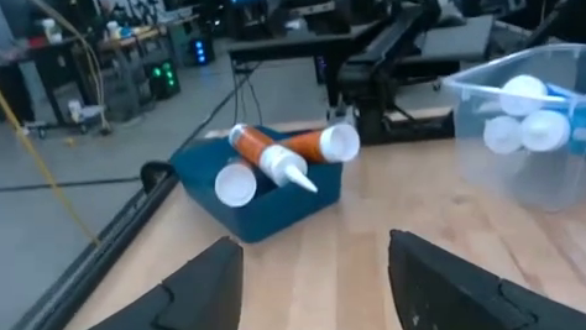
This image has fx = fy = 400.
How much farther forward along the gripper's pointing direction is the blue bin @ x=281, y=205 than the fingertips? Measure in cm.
about 39.1 cm

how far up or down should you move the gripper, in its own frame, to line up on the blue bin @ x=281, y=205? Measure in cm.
16.8 cm down

